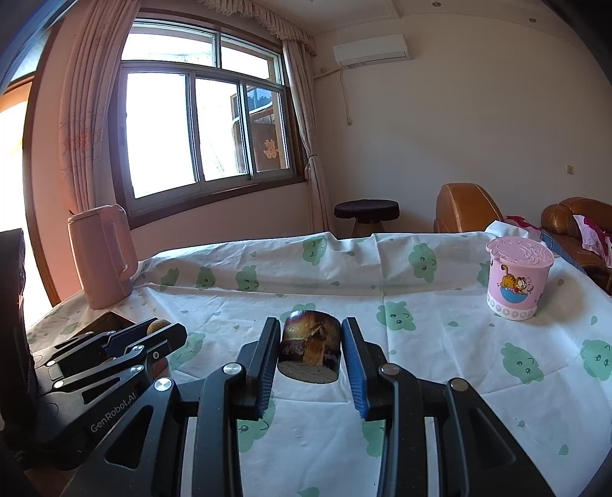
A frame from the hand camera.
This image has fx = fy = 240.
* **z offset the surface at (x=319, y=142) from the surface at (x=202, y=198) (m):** 1.02
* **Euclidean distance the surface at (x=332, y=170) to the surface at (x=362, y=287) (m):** 2.37
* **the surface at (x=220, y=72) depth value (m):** 1.27
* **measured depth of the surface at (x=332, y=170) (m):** 2.45
